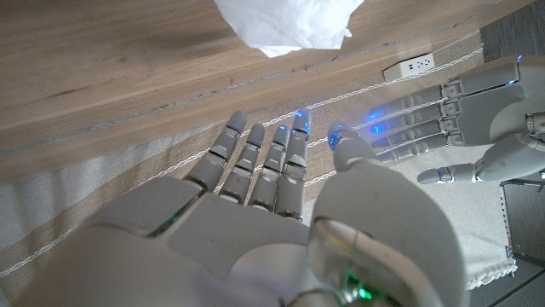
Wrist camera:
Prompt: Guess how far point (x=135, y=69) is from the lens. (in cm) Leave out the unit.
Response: 18.5

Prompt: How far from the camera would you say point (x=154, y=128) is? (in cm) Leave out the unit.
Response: 45.5

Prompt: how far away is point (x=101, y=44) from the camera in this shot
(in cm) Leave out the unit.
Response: 13.8

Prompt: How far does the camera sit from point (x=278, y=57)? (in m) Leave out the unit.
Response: 0.271

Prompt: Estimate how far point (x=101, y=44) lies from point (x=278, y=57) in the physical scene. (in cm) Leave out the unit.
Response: 19.5

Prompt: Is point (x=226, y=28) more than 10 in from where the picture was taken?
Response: No.

